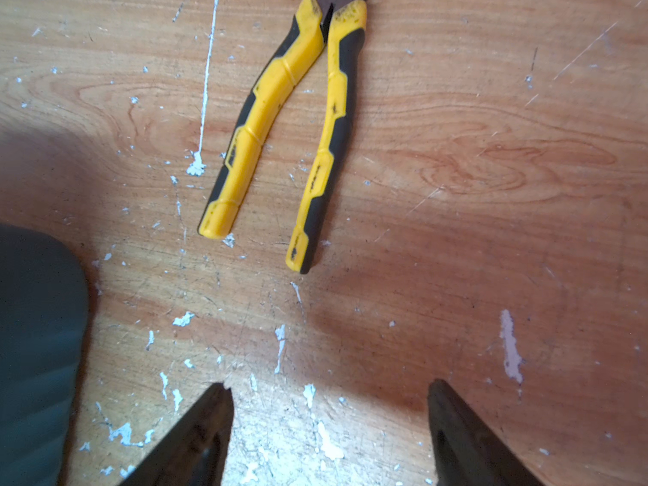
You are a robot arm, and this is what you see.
(1) Find the gripper-frame vertical offset from the pointing axis to the long-nosed orange-and-black-handled steel pliers seen at 332,14. Answer in m. Use a full sentence.
Solution: In the gripper's frame, the long-nosed orange-and-black-handled steel pliers seen at 332,14 sits relative to its pointing line, up or down, at 0.114 m up.
(2) How far forward must the end effector still travel before its fingertips draw even with the long-nosed orange-and-black-handled steel pliers seen at 332,14 (m)? Use a full sentence.
Solution: For the fingertips to be even with the long-nosed orange-and-black-handled steel pliers seen at 332,14, the arm must advance 0.111 m.
